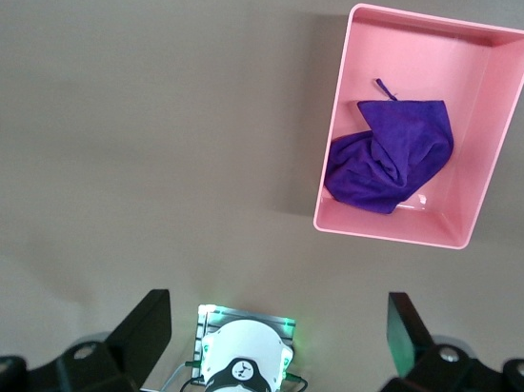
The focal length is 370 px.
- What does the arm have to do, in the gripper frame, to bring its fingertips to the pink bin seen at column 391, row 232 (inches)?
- Right: 5.7 in, then down: 3.6 in, then forward: 15.7 in
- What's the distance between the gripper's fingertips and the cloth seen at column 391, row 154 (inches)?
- Roughly 16.5 in
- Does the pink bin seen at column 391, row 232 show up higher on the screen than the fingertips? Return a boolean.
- True
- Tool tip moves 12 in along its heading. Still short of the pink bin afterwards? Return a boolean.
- True
